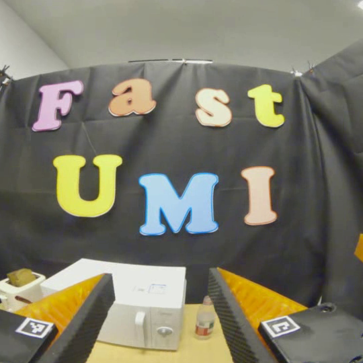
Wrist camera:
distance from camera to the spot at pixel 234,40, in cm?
Maybe 207.5 centimeters.
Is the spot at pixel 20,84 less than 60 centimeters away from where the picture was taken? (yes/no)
No
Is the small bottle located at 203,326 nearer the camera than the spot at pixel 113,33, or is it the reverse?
Closer: the small bottle located at 203,326
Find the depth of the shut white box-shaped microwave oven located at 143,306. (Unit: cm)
Its depth is about 47.6 centimeters.
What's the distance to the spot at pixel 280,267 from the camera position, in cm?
The spot at pixel 280,267 sits about 98.0 centimeters away.
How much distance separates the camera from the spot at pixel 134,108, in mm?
Depth: 1029 millimeters.
